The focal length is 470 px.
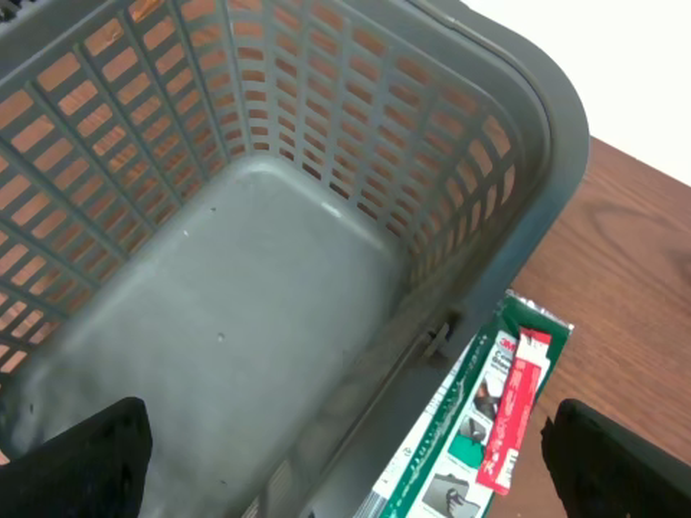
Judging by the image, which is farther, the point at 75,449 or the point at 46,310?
the point at 46,310

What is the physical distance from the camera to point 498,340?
46.5cm

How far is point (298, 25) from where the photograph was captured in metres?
0.316

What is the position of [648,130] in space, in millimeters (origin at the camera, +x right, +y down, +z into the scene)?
(351, -149, 536)

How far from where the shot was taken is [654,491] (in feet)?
0.208

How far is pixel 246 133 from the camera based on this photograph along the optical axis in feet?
1.519

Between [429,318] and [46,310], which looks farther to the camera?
[46,310]

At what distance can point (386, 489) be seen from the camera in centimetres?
41.0

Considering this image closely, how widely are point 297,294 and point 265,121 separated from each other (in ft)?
0.553

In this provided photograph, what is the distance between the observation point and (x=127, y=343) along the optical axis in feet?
1.425

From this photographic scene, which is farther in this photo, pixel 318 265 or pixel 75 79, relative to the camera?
pixel 318 265

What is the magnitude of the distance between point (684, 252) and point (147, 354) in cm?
58.6

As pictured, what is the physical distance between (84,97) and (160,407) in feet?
0.870

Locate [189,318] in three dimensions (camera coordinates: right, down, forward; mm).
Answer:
(-149, 57, 446)

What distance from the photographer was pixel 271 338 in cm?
44.5

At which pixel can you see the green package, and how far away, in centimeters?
(458, 430), 43.1 centimeters

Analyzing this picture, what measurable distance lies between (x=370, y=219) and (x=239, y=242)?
0.135 m

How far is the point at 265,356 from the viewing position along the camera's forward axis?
43.9 cm

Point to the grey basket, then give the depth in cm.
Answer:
[517,100], 24.1 cm
